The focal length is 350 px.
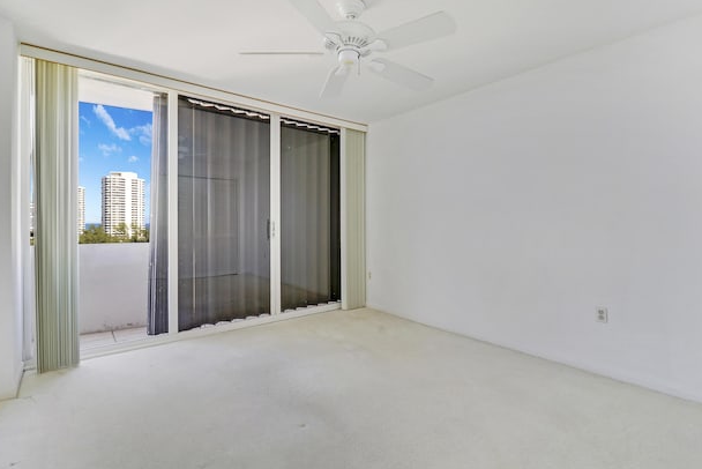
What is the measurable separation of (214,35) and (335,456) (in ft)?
8.80

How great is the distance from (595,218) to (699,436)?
1435 millimetres

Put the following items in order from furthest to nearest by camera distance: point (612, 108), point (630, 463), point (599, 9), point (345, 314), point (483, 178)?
point (345, 314) → point (483, 178) → point (612, 108) → point (599, 9) → point (630, 463)

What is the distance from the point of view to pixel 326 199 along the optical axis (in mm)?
4567

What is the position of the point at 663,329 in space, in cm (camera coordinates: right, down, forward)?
(210, 64, 236)

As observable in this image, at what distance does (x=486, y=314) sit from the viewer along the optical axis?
3.39m

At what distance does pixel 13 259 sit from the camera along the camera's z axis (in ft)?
7.64

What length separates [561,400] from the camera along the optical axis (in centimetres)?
225

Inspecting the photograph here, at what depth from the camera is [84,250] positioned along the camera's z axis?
3.68 m

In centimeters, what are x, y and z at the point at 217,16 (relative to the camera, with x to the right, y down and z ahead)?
(-83, -135, 221)

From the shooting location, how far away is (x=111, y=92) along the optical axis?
134 inches

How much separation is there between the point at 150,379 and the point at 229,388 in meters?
0.63

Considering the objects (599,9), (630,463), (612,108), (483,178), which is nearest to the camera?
(630,463)

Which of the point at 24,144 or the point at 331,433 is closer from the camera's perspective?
the point at 331,433

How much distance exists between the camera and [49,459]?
1.69 meters

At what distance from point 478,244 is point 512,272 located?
0.41 metres

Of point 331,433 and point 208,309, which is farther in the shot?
point 208,309

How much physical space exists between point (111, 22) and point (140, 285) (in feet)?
8.89

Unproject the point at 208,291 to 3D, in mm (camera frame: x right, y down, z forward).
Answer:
(-1447, 581, 3607)

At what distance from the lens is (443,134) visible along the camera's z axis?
374cm

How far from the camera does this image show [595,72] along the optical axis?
2.64 metres

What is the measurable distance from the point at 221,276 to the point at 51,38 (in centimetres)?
228
